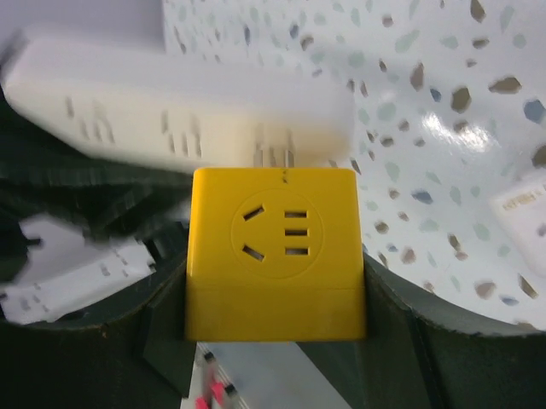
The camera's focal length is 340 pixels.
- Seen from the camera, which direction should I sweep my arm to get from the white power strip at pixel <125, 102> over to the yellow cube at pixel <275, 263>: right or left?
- right
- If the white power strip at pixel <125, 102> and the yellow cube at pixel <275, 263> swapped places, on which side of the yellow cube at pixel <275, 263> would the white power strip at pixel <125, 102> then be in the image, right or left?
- right
